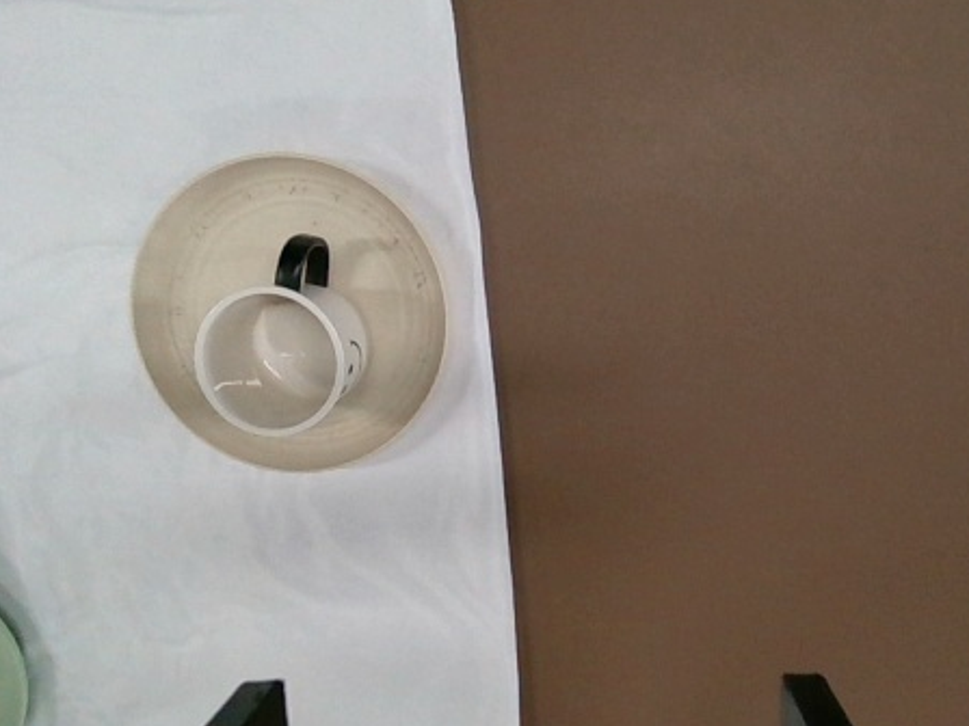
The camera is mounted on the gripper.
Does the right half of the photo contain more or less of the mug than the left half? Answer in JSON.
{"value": "less"}

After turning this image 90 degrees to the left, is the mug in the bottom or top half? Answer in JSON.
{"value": "bottom"}

